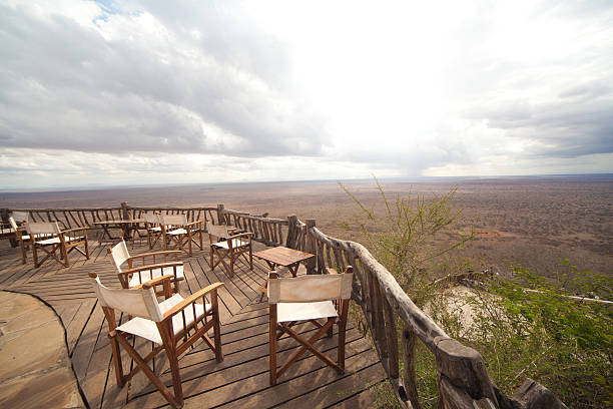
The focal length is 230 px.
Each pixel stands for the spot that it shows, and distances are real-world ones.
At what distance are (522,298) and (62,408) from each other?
4501mm

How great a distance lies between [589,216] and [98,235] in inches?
1505

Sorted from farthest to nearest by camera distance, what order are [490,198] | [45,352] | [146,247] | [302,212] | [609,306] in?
[490,198] → [302,212] → [146,247] → [609,306] → [45,352]

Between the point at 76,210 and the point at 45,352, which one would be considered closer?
the point at 45,352

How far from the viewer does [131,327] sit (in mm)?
1970

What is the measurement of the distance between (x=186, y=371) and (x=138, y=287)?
95cm

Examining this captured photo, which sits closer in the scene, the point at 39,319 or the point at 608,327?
the point at 608,327

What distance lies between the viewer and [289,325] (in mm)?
2332

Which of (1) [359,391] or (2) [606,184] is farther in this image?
(2) [606,184]

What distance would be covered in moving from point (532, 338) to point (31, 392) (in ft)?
14.4

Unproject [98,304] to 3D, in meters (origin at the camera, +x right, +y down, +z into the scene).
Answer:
(-2.92, 1.40, 3.21)

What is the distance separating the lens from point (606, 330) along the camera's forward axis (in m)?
1.69

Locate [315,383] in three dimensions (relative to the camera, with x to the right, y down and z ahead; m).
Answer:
(0.08, 1.59, 2.03)

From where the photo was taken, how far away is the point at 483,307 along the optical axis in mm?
2525

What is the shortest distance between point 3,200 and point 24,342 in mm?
103779

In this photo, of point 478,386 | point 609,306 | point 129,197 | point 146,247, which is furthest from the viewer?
point 129,197

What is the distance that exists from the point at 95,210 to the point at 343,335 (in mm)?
8600

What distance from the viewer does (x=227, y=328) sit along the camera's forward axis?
2744 mm

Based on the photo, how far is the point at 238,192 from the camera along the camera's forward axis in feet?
228

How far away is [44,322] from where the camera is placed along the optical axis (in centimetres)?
285

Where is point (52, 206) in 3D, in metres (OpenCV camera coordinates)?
(-49.47, 0.29, 44.47)

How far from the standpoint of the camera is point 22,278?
163 inches

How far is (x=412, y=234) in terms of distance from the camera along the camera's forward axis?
3414 mm
